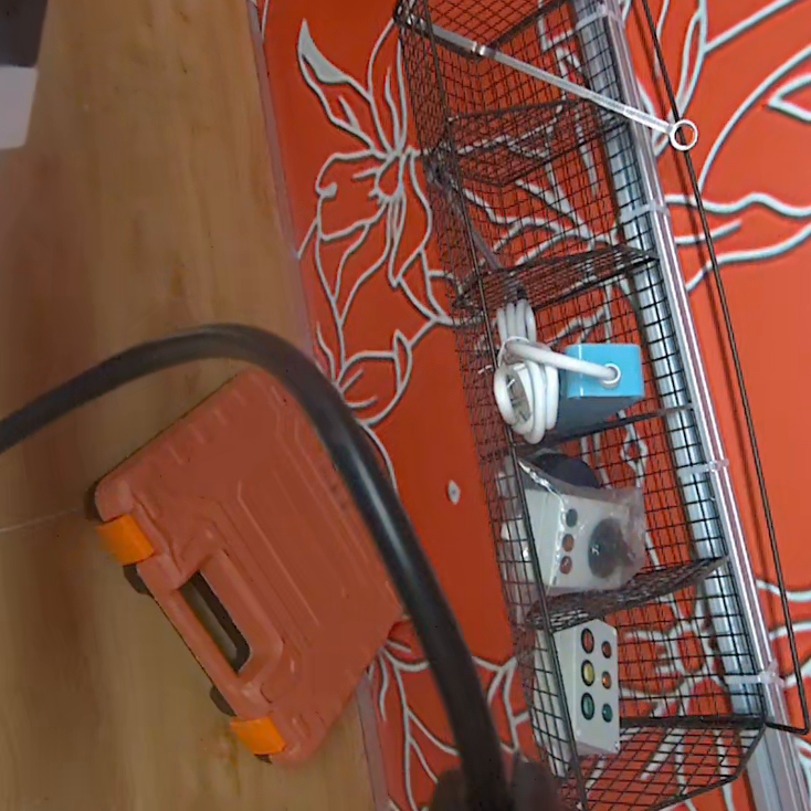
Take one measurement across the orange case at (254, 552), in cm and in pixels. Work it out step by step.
Physical span: about 26.8 cm
Endpoints: (169, 429), (353, 695)
Span in pixels = sqrt((353 - 169)^2 + (695 - 429)^2) = 323 px
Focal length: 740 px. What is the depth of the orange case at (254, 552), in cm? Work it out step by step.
Distance = focal length * physical span / span in pixels = 740 * 26.8 / 323 = 61.4 cm
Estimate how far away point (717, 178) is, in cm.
60.1
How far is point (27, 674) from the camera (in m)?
0.503
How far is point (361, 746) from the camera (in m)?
0.725
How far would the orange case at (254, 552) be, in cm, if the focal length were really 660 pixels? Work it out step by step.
Distance = focal length * physical span / span in pixels = 660 * 26.8 / 323 = 54.8 cm
